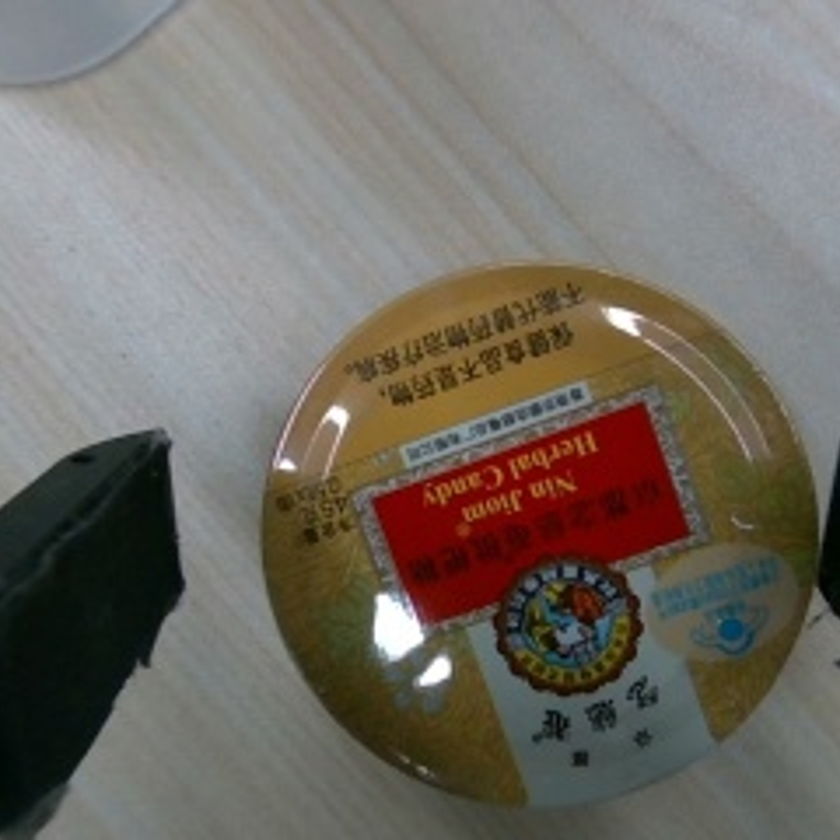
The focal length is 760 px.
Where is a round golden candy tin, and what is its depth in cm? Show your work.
Location: (540, 495)
Opposite edges: (264, 535), (813, 535)
Size in pixels = 813 - 264 = 549 px
Physical size ≈ 6.8 cm
Distance = focal length · physical size / size in pixels = 760 · 6.8 / 549 = 9.4 cm
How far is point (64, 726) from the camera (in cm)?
6.8
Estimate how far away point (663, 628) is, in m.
0.10
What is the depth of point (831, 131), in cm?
11.3
